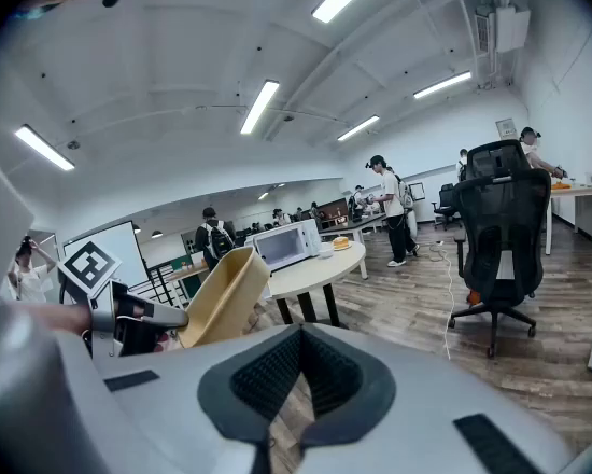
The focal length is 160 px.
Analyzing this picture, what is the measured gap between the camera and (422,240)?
2612 mm

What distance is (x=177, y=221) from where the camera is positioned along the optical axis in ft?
11.449

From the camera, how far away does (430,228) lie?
10.307 feet

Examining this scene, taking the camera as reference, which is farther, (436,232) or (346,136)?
(346,136)

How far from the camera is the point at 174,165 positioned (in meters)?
2.658

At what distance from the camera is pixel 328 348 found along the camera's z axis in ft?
0.245

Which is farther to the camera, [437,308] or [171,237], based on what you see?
[171,237]

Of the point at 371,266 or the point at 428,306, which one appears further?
the point at 371,266

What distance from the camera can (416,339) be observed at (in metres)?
0.838

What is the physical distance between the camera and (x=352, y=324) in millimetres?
1259

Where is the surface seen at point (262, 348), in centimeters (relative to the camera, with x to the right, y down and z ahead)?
(-1.8, 5.7, 7.4)

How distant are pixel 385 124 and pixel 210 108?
173.95 inches

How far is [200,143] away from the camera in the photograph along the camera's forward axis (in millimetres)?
2900

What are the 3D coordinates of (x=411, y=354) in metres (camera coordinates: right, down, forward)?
(0.054, 0.056, 0.056)

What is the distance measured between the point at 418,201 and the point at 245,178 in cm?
447.9

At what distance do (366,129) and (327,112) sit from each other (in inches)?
60.21

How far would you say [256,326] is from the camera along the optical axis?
65.61 inches

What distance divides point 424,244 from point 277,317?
8.982 feet

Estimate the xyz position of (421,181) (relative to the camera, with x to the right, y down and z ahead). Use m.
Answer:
(3.313, -1.506, 3.536)

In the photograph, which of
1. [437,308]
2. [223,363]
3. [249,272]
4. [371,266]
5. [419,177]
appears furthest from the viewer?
[419,177]

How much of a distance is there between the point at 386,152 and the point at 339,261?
4.733 metres

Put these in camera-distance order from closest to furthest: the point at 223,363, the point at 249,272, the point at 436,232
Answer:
the point at 223,363 → the point at 249,272 → the point at 436,232

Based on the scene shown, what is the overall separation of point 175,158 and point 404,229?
167.75 inches
